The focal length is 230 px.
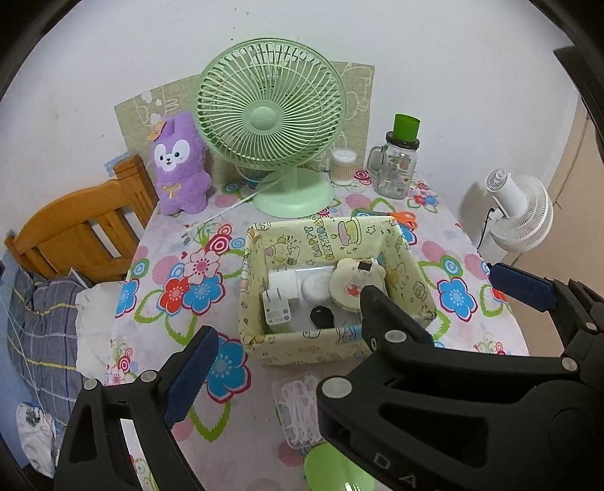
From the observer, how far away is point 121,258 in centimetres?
62.4

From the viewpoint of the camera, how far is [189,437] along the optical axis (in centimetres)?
20.4

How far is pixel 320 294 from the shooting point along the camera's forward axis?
0.308m

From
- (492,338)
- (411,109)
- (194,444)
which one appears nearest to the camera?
(194,444)

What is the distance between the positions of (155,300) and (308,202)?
13.30 inches

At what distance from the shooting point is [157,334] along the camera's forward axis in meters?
0.292

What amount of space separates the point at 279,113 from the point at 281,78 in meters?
0.049

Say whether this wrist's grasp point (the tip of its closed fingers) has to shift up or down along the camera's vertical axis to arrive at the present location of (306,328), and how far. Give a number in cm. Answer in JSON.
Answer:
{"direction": "down", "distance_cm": 4.9}

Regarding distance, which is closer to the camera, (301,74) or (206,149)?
(301,74)

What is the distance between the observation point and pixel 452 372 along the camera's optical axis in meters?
0.051

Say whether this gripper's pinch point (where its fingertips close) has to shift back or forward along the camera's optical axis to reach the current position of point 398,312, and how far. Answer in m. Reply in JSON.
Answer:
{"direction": "back", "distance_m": 0.048}

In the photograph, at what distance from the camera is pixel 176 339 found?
28.9 cm

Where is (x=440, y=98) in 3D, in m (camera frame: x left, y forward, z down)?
(-0.353, 0.410, -0.431)

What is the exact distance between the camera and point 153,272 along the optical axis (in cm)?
36.6

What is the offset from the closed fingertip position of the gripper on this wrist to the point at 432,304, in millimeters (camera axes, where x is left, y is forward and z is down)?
(-132, 81, 7)

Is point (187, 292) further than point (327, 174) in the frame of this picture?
No

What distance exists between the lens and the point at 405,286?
0.260m

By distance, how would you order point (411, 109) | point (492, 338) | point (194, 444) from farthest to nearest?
point (411, 109) > point (492, 338) > point (194, 444)

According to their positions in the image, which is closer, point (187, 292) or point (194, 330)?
point (194, 330)

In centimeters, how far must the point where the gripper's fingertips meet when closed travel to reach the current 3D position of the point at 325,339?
7.4

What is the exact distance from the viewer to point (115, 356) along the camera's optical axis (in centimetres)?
25.9

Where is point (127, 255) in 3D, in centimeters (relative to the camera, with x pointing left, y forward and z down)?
(59.8, 61.3, -2.9)

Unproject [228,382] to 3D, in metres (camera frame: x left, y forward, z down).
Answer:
(0.096, 0.256, 0.150)

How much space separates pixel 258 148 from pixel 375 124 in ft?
1.154

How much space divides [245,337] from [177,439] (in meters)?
0.193

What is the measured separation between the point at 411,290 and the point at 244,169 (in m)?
0.467

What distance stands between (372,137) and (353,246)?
36.1 cm
